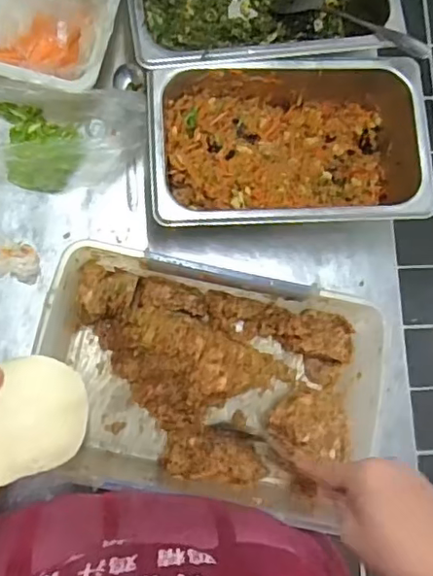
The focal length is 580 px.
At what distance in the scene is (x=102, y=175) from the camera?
0.596 meters

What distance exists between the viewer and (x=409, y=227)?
4.560 feet

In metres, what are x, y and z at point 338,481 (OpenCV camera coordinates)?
(0.090, 0.144, 0.437)

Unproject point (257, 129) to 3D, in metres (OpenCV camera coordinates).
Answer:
(0.041, -0.162, 0.587)

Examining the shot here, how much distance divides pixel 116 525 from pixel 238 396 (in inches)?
8.78

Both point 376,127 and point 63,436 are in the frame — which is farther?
point 376,127

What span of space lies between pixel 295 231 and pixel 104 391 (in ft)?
0.845

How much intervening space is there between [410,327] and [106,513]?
1.110 meters

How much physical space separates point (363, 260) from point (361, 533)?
0.980 feet

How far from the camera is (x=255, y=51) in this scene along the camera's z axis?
0.535 m

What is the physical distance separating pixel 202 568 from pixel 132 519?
0.360 feet

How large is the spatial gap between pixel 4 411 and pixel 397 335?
39.1 centimetres

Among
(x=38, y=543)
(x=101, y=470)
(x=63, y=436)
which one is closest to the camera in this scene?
(x=38, y=543)

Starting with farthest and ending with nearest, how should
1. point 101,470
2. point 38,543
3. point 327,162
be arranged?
point 327,162
point 101,470
point 38,543

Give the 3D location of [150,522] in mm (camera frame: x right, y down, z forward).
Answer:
(-45, 159, 392)

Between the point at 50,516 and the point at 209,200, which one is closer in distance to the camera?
the point at 50,516

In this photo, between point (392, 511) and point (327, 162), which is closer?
point (392, 511)

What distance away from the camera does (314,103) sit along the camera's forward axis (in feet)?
1.979

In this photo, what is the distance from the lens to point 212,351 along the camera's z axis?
1.757ft

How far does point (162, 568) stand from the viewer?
29.6 centimetres

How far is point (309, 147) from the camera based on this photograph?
0.614m

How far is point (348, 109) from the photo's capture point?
0.607 meters

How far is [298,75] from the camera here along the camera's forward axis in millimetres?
561
